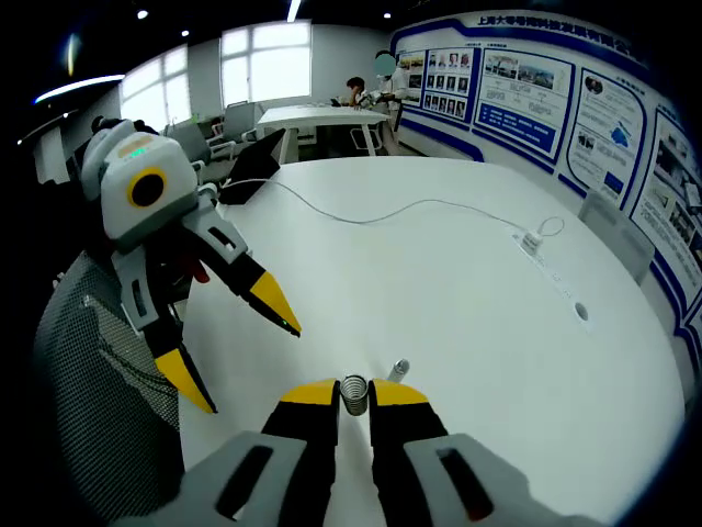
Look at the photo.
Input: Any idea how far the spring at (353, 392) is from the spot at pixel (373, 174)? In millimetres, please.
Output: roughly 557 mm
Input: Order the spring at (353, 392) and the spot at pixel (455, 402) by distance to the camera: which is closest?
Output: the spring at (353, 392)
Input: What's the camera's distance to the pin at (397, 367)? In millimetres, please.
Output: roughly 156 mm
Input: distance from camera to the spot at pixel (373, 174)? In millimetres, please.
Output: roughly 569 mm
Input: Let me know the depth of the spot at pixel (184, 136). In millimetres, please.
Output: roughly 1386 mm
